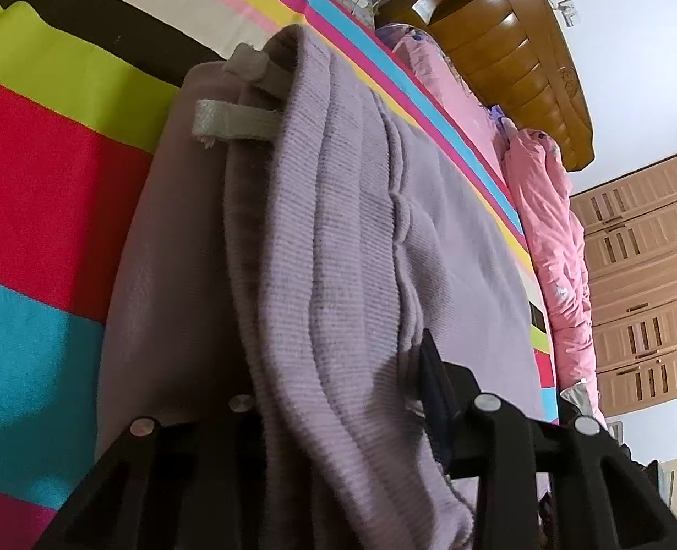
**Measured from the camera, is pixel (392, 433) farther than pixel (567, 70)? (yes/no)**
No

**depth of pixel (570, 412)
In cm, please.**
85.7 cm

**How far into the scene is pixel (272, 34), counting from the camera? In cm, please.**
18.2 cm

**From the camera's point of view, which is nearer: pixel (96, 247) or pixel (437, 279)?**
Pixel (96, 247)

